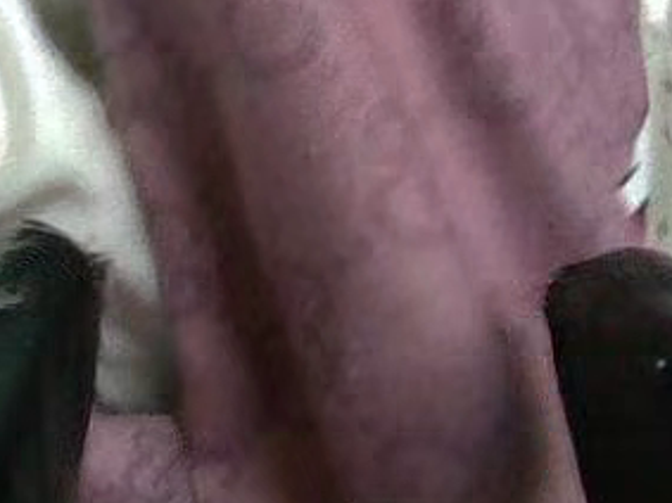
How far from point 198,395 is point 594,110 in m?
0.155

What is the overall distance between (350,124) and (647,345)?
39 millimetres

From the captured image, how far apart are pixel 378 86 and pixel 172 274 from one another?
0.129 feet

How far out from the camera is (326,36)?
0.105m

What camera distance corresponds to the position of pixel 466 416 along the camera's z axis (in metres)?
0.108

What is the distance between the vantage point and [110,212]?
12.5 cm

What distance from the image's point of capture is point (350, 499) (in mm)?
117

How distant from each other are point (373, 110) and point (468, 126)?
0.013 metres

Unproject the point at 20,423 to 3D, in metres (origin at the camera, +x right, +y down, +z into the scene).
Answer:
(-0.023, 0.012, 0.068)

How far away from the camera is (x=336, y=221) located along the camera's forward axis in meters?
0.107

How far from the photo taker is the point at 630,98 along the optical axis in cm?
27.0

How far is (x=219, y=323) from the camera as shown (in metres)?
0.127

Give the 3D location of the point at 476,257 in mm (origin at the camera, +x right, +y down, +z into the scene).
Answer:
(15, 1, 110)

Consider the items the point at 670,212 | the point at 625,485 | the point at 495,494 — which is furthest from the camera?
the point at 670,212

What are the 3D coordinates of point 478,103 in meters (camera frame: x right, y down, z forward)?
(0.016, -0.017, 0.115)

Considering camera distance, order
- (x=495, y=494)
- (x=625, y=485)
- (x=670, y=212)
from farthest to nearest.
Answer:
1. (x=670, y=212)
2. (x=495, y=494)
3. (x=625, y=485)

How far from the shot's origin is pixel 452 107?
0.113 m

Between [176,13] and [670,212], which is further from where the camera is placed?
[670,212]

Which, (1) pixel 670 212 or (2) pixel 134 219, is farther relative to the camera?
(1) pixel 670 212

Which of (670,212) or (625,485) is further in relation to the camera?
(670,212)

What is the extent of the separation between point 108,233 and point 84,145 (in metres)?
0.012

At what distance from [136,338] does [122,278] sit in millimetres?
11

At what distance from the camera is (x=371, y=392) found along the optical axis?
0.360 ft
